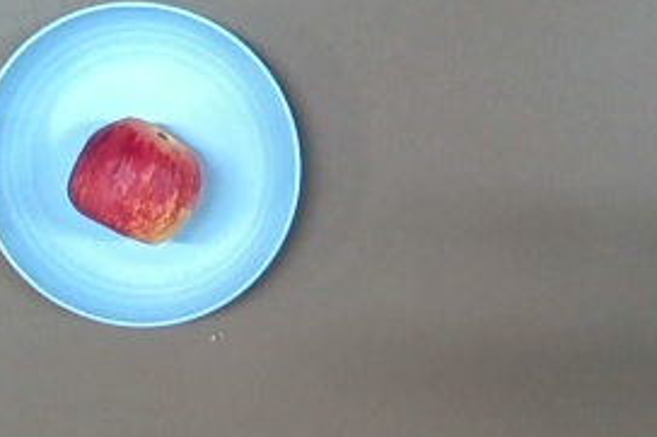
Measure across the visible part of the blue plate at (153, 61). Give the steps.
True span ≈ 19.8 cm
Edges: (137, 3), (137, 324)
Span in pixels = 324 - 3 = 321 px
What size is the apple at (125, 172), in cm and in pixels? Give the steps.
True span ≈ 6.9 cm
Edges: (84, 152), (194, 207)
Span in pixels = sqrt((194 - 84)^2 + (207 - 152)^2) = 123 px
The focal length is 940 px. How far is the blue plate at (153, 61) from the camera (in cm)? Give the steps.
Distance = focal length * true span / span in pixels = 940 * 19.8 / 321 = 58.0 cm
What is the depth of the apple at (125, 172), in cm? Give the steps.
Distance = focal length * true span / span in pixels = 940 * 6.9 / 123 = 52.7 cm
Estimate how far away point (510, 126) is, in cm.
59.7
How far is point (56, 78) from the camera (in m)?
0.575
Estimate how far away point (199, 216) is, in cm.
59.3
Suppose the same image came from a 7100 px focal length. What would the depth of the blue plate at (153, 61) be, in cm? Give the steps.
Distance = focal length * true span / span in pixels = 7100 * 19.8 / 321 = 437.9 cm
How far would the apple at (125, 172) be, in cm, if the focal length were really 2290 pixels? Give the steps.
Distance = focal length * true span / span in pixels = 2290 * 6.9 / 123 = 128.5 cm
